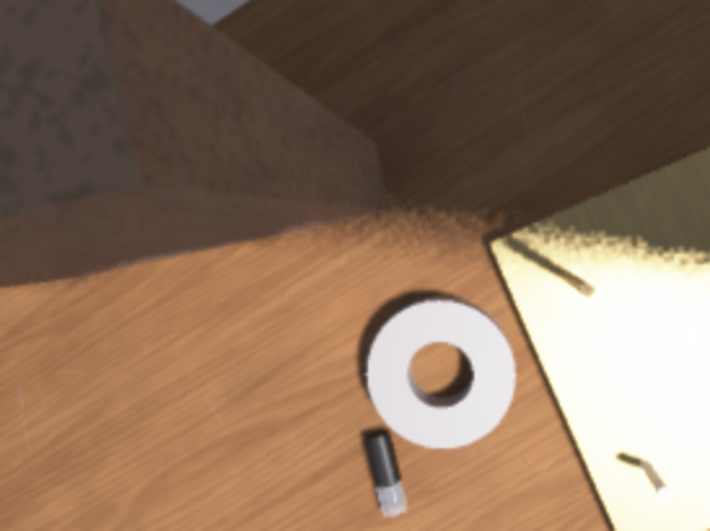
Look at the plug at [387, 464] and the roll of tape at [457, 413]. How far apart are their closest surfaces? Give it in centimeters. 0.7
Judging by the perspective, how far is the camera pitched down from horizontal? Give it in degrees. 79
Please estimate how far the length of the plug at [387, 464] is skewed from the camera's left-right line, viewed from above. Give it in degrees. 76
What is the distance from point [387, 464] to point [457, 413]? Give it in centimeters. 4.6
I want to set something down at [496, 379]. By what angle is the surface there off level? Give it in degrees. 0
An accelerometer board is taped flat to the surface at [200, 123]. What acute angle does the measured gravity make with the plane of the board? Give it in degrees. 0
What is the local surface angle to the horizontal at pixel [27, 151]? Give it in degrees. 0
